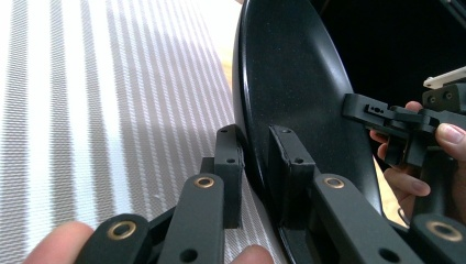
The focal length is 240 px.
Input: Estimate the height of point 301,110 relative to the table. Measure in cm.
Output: roughly 9.7 centimetres
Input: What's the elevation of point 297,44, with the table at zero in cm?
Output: roughly 11.5 centimetres
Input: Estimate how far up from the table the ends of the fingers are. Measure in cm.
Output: roughly 10.6 centimetres
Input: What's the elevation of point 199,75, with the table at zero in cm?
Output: roughly 0.0 centimetres
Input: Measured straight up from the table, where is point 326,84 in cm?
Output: roughly 11.0 centimetres
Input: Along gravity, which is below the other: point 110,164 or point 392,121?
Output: point 110,164
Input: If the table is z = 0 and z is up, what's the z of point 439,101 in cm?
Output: roughly 17.7 centimetres
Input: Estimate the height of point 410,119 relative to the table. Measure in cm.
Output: roughly 15.2 centimetres
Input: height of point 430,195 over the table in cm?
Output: roughly 13.3 centimetres
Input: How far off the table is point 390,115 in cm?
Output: roughly 14.0 centimetres
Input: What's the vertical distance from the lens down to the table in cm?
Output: roughly 17.2 centimetres
